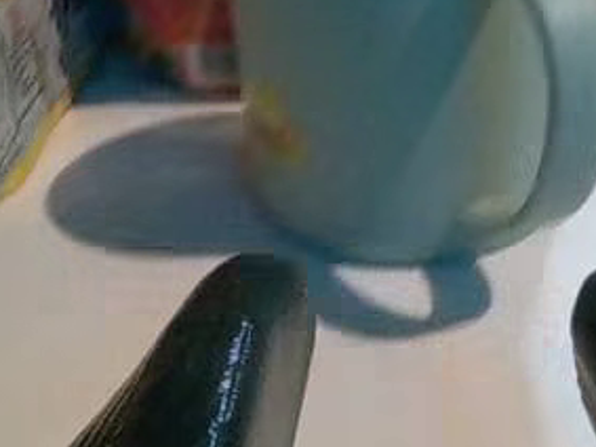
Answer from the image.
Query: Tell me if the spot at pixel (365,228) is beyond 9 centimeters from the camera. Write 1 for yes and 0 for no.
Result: 1
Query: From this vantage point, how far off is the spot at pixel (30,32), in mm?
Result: Maybe 258 millimeters.
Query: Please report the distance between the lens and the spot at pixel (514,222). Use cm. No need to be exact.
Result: 16 centimeters.
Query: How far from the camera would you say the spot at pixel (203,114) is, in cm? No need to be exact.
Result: Roughly 28 centimeters.
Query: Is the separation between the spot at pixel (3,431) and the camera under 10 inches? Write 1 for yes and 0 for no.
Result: 1
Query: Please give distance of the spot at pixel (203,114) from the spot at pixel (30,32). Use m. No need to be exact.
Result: Close to 0.06 meters.
